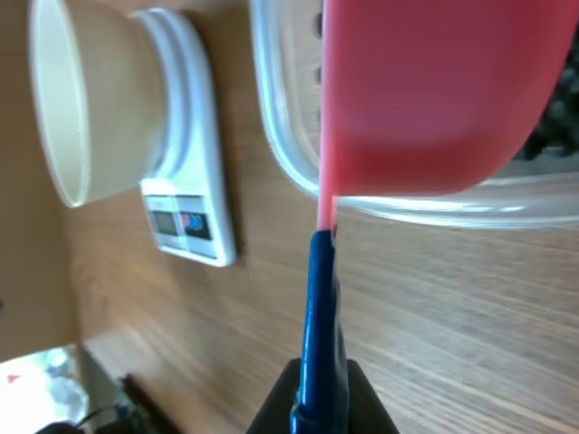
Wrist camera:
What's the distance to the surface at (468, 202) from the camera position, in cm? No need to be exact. Close to 19 centimetres.
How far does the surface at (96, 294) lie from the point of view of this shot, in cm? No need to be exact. 88 centimetres or so.
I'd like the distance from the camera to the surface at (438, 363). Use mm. Somewhere near 225 millimetres.
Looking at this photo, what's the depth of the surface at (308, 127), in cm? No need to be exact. The depth is 18 centimetres.
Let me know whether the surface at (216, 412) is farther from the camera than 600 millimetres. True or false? false
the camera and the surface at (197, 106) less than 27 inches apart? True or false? true
